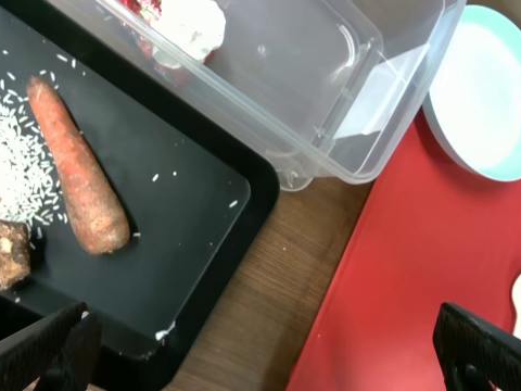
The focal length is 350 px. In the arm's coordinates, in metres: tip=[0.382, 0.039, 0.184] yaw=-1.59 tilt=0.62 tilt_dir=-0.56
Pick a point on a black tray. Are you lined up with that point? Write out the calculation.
Black tray: at (151, 286)
Where the gripper would land if it went straight down: (179, 253)
Gap right in the picture ≈ -0.021 m
Gap up in the picture ≈ -0.025 m
Picture right, in the arm's axes = (cos(yaw), sin(yaw)) = (cos(-1.59), sin(-1.59)) = (-0.019, -1.000)
Picture up, in the arm's axes = (-sin(yaw), cos(yaw)) = (1.000, -0.019)
Move = gap right × picture right + gap up × picture up = -0.021 × (-0.019, -1.000) + (-0.025) × (1.000, -0.019) = (-0.025, 0.021) m
Target = tip + move = (0.382, 0.039) + (-0.025, 0.021) = (0.357, 0.060) m
Distance to move = √((-0.025)² + 0.021²) = 0.033 m
Lined up (within 0.02 m)? 0.033 ≥ 0.02, so no
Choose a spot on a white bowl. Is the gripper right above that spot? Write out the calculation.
White bowl: at (488, 109)
Where the gripper would land if it went straight down: (179, 253)
Gap right in the picture ≈ 0.329 m
Gap up in the picture ≈ 0.150 m
Picture right, in the arm's axes = (cos(yaw), sin(yaw)) = (cos(-1.59), sin(-1.59)) = (-0.019, -1.000)
Picture up, in the arm's axes = (-sin(yaw), cos(yaw)) = (1.000, -0.019)
Move = gap right × picture right + gap up × picture up = 0.329 × (-0.019, -1.000) + 0.150 × (1.000, -0.019) = (0.144, -0.332) m
Target = tip + move = (0.382, 0.039) + (0.144, -0.332) = (0.526, -0.293) m
Distance to move = √(0.144² + (-0.332)²) = 0.362 m
Lined up (within 0.02 m)? 0.362 ≥ 0.02, so no
